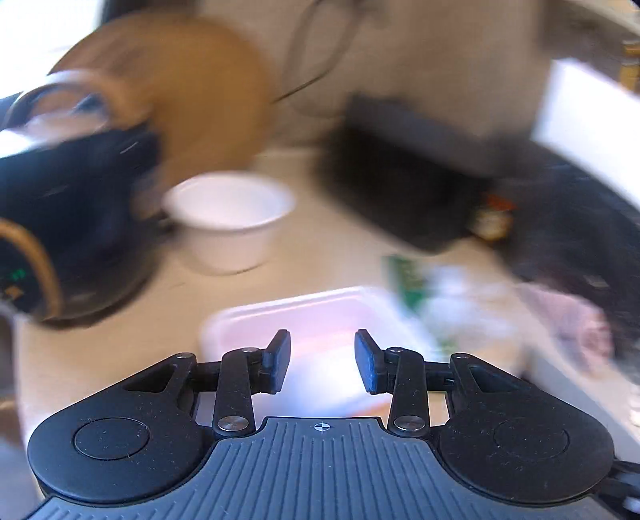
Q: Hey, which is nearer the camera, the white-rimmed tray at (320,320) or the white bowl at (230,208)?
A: the white-rimmed tray
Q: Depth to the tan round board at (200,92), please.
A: about 36.7 cm
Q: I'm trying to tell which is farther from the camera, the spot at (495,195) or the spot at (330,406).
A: the spot at (495,195)
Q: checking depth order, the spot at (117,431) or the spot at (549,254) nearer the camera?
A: the spot at (117,431)
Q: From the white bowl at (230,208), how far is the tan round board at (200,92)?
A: about 18.6 cm
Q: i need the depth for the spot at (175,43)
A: about 31.9 cm
